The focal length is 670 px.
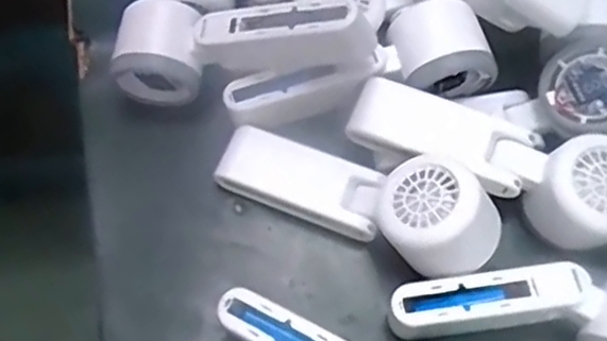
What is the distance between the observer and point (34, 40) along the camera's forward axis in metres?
0.748

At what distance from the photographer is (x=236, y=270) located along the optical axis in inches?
15.87

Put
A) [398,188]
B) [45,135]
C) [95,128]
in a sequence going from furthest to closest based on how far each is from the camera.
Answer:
[45,135]
[95,128]
[398,188]

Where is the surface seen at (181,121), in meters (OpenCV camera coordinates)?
(-0.079, -0.032, 0.423)

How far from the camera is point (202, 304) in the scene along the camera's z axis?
0.396 meters

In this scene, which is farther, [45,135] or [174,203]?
[45,135]

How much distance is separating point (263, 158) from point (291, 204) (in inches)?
1.26

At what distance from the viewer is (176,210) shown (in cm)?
41.3

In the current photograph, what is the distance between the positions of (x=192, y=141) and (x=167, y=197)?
1.51 inches

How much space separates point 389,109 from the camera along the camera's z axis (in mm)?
393

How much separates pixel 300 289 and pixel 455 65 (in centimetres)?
16.1

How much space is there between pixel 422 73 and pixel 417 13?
42mm

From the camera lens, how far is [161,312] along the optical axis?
0.395 metres

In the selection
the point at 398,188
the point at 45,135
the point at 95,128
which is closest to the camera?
the point at 398,188

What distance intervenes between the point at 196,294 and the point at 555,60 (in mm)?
254

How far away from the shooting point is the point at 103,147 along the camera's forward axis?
410 millimetres

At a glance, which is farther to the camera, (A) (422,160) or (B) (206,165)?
(B) (206,165)

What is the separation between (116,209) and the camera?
409 millimetres

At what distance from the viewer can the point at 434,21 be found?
412 mm

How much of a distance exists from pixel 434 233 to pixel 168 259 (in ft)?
0.524

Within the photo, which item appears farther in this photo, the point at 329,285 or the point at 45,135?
the point at 45,135

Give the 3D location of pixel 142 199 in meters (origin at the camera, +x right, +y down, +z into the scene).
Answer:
(-0.100, 0.018, 0.412)

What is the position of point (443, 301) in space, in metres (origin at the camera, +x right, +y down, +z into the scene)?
(0.073, 0.068, 0.360)
